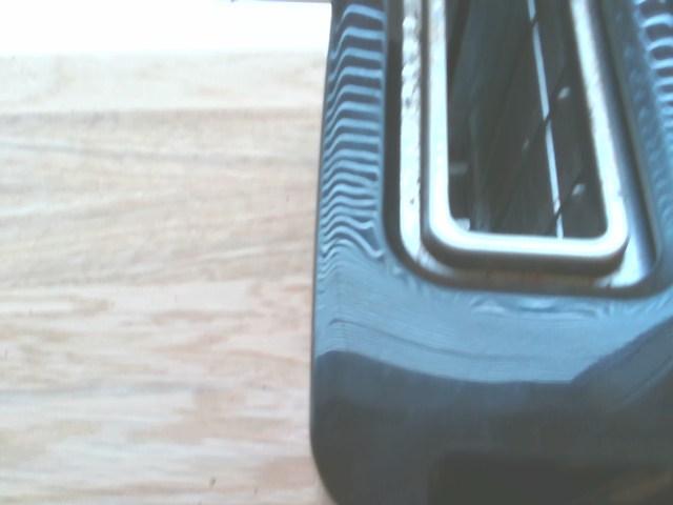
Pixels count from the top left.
Q: Depth to pixel (323, 327), please. Report lengths in metres. Number only.
A: 0.113
Q: From the camera, how far is the ribbed toaster @ (473, 348) in metres? Number only.
A: 0.112
Q: Is pixel (243, 479) nearer to the point the photo was taken from than pixel (628, 60)?
A: No
